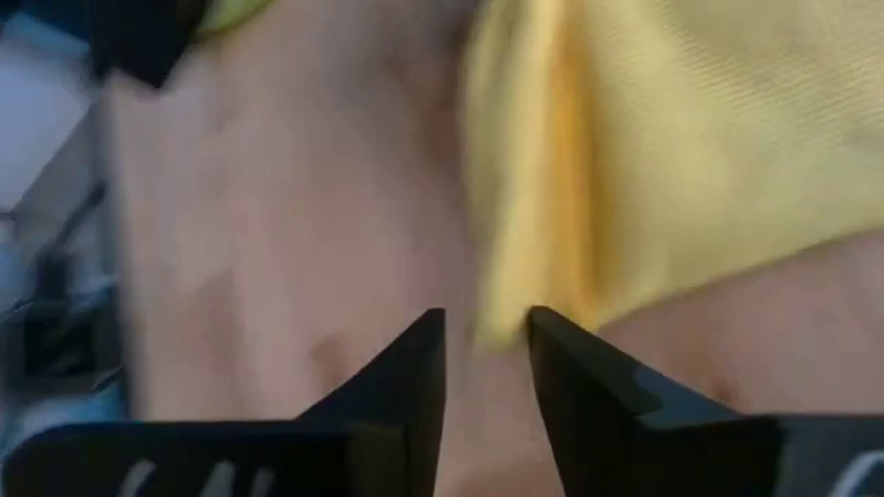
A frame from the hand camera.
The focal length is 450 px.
Up or down in image to aim the gripper at the yellow towel at (673, 123): up
side shift to align with the yellow towel at (673, 123) (inches): 1.8 right
fingertip approach distance the yellow towel at (673, 123) (inches): 0.7
